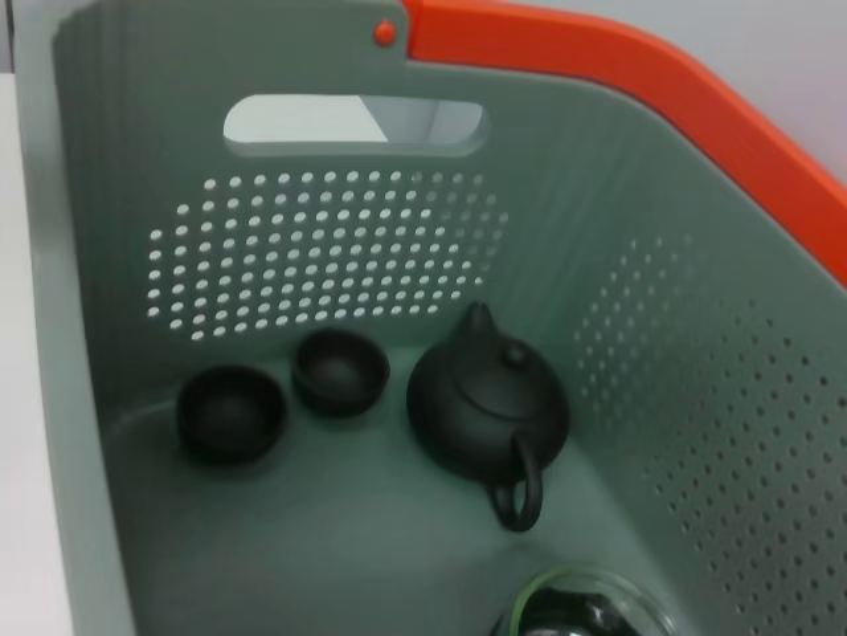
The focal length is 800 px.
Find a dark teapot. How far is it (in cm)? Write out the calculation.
Location: (486, 404)
Edge pixels: (429, 351), (547, 465)
Size in the image = sqrt((547 - 429)**2 + (465 - 351)**2) = 164 px
True size ~ 8.2 cm
Depth = focal length * true size / size in the image = 800 * 8.2 / 164 = 40.0 cm
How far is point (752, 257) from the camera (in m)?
0.324
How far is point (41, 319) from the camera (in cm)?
20.1
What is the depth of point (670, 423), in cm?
37.6
